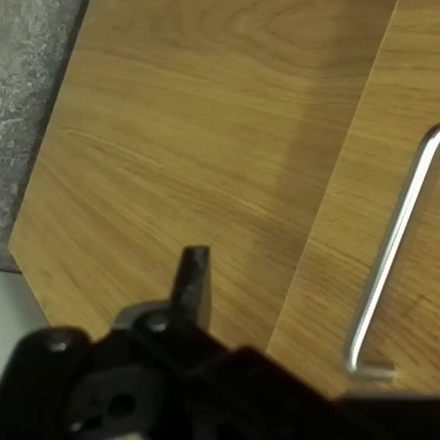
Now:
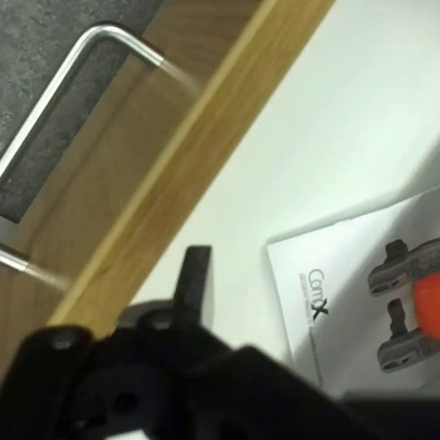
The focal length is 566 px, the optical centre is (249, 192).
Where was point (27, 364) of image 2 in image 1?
on the gripper
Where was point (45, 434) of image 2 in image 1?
on the gripper
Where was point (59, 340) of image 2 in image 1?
on the gripper
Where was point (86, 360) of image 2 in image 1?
on the gripper
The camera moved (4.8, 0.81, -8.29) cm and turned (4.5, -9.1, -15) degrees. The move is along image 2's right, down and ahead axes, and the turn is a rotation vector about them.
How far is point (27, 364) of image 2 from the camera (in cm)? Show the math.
In image 1: it moves with the camera, so can't triangulate
Depth ≈ 10.2 cm
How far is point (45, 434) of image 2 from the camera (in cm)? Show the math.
In image 1: it moves with the camera, so can't triangulate
Depth ≈ 8.6 cm
